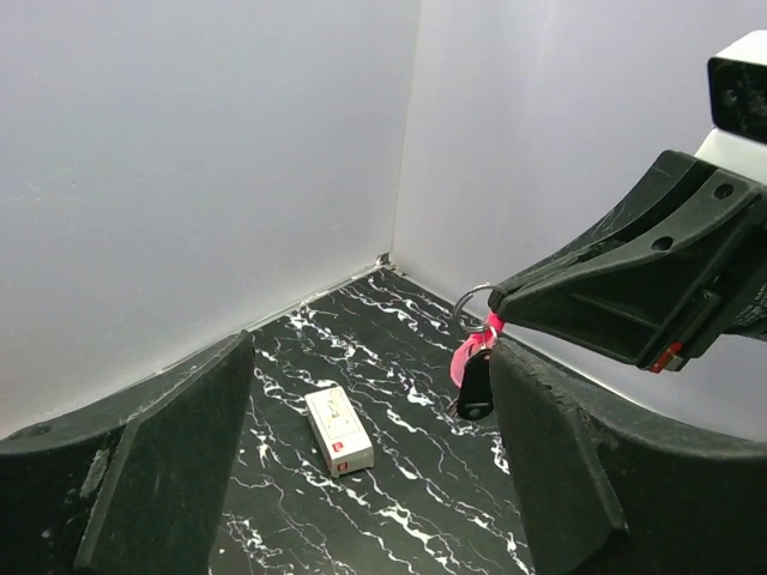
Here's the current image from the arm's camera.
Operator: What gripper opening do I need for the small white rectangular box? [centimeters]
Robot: 5.7 centimeters
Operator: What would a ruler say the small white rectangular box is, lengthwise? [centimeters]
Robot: 11.5 centimeters
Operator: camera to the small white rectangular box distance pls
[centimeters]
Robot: 58.9 centimeters
